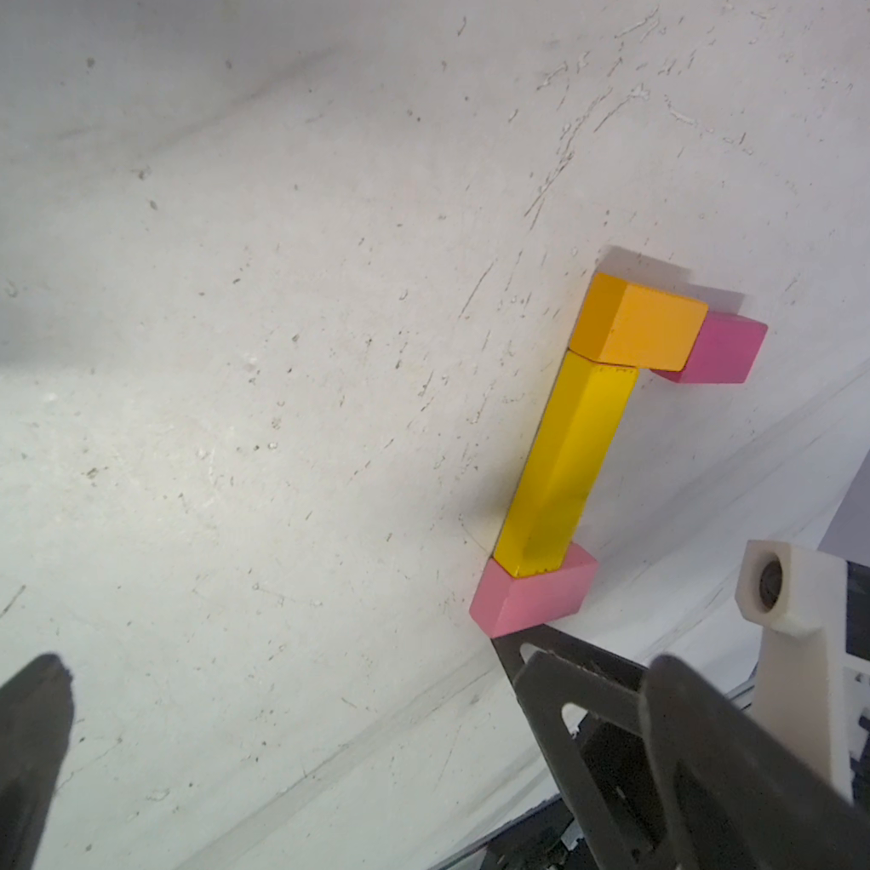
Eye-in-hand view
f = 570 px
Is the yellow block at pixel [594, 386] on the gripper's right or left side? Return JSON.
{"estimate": "right"}
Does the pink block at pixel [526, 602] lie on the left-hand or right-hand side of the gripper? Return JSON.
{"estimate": "right"}
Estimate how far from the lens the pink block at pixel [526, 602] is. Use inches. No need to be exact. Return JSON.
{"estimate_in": 10}
